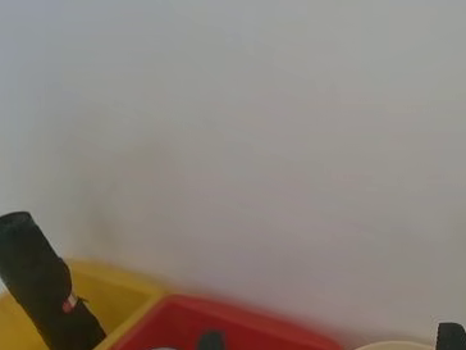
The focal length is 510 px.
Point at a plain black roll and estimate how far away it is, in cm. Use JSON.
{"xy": [13, 241], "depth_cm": 37.1}
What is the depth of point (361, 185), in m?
0.31
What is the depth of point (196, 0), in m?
0.29
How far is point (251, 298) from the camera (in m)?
0.44
